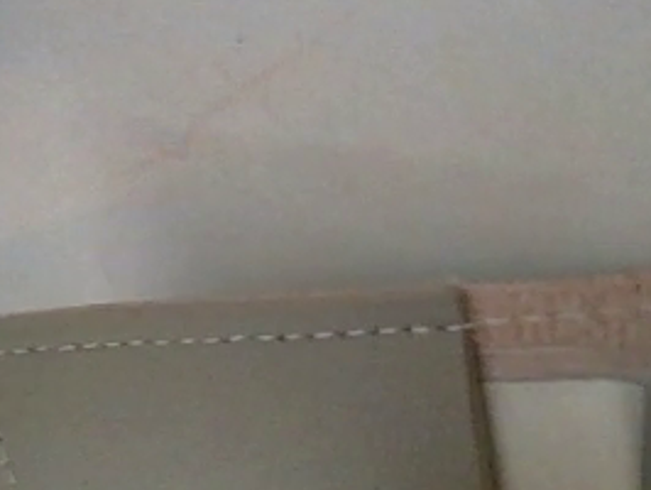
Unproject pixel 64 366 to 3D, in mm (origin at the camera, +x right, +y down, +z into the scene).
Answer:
(-27, 13, 98)

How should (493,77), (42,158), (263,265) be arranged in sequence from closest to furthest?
1. (493,77)
2. (263,265)
3. (42,158)

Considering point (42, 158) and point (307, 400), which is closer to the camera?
point (307, 400)

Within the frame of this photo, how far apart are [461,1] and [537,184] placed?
16 millimetres

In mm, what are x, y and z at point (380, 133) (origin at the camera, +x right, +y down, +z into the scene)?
(5, -10, 89)

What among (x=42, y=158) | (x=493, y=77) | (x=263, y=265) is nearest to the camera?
(x=493, y=77)

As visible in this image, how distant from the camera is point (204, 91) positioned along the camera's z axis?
0.104 meters

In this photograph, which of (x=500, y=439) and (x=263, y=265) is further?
(x=263, y=265)

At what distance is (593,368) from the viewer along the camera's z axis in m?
0.077

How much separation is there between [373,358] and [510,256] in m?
0.015

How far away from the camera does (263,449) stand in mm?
91

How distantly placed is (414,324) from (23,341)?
43 mm

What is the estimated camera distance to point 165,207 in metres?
0.114

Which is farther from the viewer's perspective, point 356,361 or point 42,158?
point 42,158

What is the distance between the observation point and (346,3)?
88mm

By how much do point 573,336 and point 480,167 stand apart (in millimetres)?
16

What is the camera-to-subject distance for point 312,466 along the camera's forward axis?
0.089m

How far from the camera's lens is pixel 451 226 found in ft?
0.284

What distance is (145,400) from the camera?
0.095 meters

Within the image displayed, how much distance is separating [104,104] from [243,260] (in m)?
0.026

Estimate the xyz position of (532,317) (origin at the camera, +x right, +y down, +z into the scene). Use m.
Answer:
(0.017, 0.006, 0.079)

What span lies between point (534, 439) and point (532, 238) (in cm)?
1.7

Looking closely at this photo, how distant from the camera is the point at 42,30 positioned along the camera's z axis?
120mm
